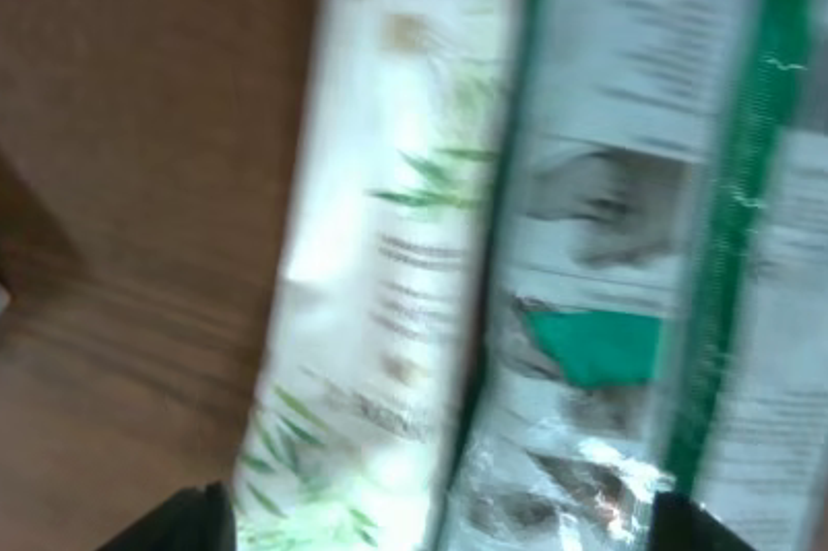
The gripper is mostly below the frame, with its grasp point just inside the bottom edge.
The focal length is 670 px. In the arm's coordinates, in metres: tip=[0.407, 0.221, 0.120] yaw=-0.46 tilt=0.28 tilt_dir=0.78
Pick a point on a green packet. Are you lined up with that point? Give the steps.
Green packet: at (746, 42)
Spot straight below the gripper: (390, 351)
Gap right in the image ≈ 0.112 m
Gap up in the image ≈ 0.092 m
Image right, in the arm's axes = (cos(yaw), sin(yaw)) = (cos(-0.46), sin(-0.46)) = (0.896, -0.444)
Image up, in the arm's axes = (-sin(yaw), cos(yaw)) = (0.444, 0.896)
Move = gap right × image right + gap up × image up = 0.112 × (0.896, -0.444) + 0.092 × (0.444, 0.896) = (0.141, 0.033) m
New position = tip + move = (0.407, 0.221) + (0.141, 0.033) = (0.548, 0.254) m
Distance to move = √(0.141² + 0.033²) = 0.145 m
Lined up (within 0.02 m)? 0.145 ≥ 0.02, so no
